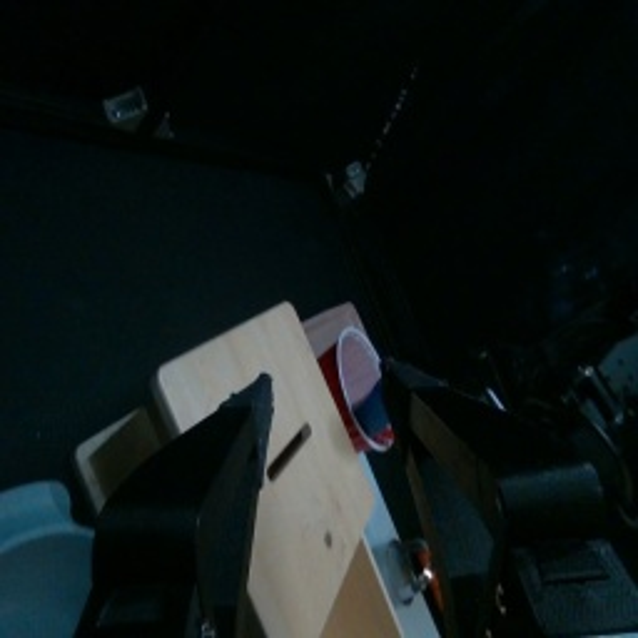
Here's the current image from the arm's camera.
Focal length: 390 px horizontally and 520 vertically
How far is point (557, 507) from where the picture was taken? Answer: It's about 6.0 centimetres away.
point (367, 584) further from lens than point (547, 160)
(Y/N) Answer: N
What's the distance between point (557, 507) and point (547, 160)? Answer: ~66.7 centimetres
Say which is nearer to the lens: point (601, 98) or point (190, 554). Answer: Point (190, 554) is closer to the camera.
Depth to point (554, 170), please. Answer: 60.2 centimetres or so.
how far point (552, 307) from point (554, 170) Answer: Best guess: 16.1 centimetres.
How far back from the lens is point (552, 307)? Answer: It's roughly 61.9 centimetres from the lens.
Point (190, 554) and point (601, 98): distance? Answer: roughly 72.1 centimetres
